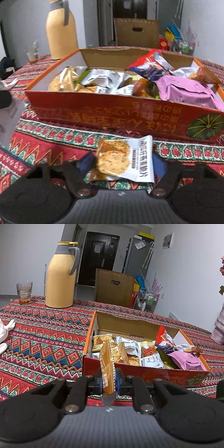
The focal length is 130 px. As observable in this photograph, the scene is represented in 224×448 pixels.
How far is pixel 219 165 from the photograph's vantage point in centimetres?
12.8

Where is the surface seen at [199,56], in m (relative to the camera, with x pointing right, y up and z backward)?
(1.152, 0.784, -1.317)

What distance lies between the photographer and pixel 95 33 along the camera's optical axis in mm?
2862

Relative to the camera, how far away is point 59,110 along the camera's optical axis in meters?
0.19

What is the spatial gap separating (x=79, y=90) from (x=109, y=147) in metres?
0.10

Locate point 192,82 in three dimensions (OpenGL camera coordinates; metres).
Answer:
(0.115, 0.045, -0.155)

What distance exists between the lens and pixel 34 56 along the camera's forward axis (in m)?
0.54

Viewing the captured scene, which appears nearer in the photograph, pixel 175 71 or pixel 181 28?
pixel 175 71

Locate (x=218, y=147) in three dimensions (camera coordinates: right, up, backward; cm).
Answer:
(17.4, -5.4, -15.1)

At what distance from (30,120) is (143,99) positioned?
224mm

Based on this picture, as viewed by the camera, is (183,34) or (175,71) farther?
(183,34)

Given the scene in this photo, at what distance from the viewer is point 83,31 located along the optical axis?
2286mm

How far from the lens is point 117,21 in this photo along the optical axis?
0.90 meters

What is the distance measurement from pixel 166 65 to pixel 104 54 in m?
0.19

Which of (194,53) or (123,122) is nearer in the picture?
(123,122)

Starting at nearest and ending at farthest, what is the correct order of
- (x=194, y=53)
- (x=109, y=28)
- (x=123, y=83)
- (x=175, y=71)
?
(x=175, y=71)
(x=123, y=83)
(x=194, y=53)
(x=109, y=28)

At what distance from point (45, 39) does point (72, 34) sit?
2847 millimetres

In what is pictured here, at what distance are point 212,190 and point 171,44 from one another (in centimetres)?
234.8

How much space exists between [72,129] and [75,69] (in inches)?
4.84

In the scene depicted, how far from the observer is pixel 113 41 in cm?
425.5

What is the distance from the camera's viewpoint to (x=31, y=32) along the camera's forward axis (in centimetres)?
231.2

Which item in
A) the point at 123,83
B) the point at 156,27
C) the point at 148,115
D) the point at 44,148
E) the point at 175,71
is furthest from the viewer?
the point at 156,27

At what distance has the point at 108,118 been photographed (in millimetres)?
174
